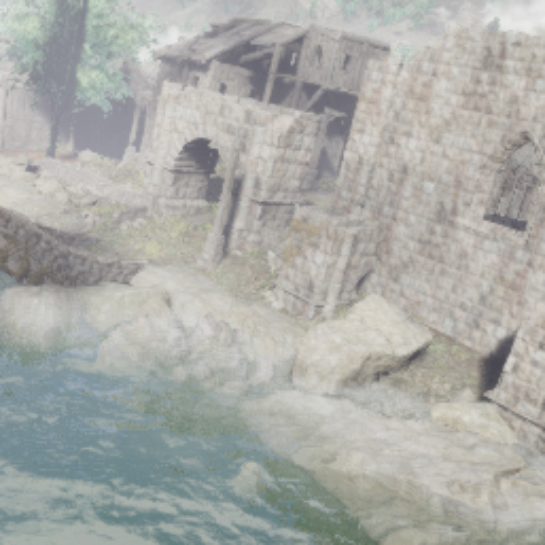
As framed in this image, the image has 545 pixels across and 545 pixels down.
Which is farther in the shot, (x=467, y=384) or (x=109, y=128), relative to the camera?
(x=109, y=128)

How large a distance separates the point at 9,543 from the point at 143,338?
9873mm

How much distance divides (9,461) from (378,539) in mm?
8702

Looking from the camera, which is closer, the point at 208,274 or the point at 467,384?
the point at 467,384

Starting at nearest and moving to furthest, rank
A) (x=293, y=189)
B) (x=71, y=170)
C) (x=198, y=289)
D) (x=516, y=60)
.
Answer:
(x=516, y=60), (x=198, y=289), (x=293, y=189), (x=71, y=170)

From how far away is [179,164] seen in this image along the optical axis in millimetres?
32289

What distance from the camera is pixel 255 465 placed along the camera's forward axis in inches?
636

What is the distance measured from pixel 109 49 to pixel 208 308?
91.4ft

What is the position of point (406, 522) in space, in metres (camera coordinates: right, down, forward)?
(2.76, 5.44, 15.29)

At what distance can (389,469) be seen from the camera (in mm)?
16713

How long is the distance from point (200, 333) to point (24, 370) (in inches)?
236

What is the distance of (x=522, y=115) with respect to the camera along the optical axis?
22.6 m

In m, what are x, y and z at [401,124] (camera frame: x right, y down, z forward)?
(4.30, -5.20, 25.33)

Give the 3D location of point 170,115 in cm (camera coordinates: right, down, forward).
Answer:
(-499, -741, 3198)

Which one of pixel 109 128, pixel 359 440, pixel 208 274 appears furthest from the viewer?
pixel 109 128

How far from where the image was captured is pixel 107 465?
16047mm

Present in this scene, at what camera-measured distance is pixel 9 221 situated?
2180cm

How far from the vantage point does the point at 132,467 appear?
53.5ft

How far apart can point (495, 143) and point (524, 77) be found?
6.73ft

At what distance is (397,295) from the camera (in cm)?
2565

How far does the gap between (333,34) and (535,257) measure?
22400 mm

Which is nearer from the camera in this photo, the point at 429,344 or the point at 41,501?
the point at 41,501

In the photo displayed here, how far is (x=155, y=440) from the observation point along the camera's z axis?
17597mm
